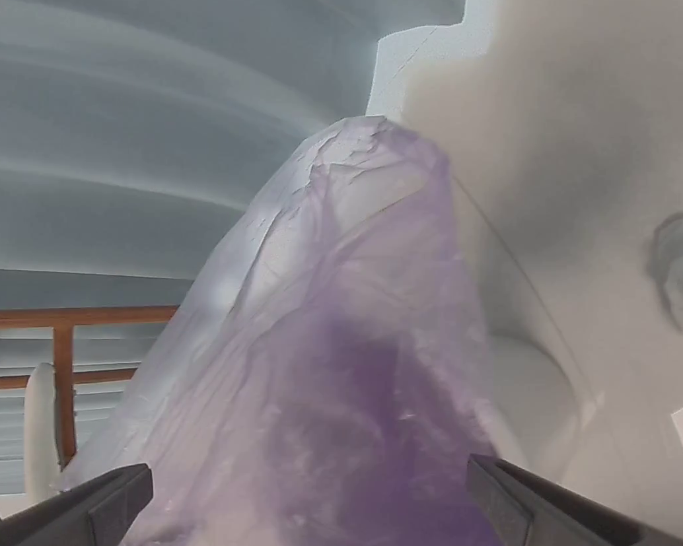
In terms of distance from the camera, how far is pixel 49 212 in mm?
402

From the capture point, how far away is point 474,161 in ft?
1.275

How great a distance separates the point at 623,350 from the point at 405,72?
44.7 cm

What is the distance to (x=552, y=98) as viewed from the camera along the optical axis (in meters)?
0.316

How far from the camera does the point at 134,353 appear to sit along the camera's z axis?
0.697 m

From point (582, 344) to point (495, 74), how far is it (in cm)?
31.5

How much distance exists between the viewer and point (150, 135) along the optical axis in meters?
0.373

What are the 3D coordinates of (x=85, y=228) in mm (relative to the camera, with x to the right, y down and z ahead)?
(-390, -76, 442)

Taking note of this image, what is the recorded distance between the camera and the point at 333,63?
1.296 ft

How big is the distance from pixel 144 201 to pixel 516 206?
540 millimetres

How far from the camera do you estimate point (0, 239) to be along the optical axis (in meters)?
0.351

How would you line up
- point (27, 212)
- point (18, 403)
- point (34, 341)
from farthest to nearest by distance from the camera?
point (18, 403), point (34, 341), point (27, 212)

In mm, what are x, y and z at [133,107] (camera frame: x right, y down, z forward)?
(-250, -208, 354)

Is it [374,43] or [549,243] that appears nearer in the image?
[549,243]

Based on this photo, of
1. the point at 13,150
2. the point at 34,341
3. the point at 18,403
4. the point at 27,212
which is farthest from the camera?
the point at 18,403

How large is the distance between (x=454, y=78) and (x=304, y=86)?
7.59 inches

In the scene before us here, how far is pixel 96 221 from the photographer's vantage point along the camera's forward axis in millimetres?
453

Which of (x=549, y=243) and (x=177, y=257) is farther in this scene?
(x=177, y=257)

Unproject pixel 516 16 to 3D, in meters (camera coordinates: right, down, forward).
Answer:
(0.215, -0.310, 0.338)

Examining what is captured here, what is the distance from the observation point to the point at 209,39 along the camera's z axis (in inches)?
11.65

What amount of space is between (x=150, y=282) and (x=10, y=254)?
23.4 cm

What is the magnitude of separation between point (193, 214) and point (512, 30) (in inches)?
21.75

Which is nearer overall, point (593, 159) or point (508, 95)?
point (593, 159)
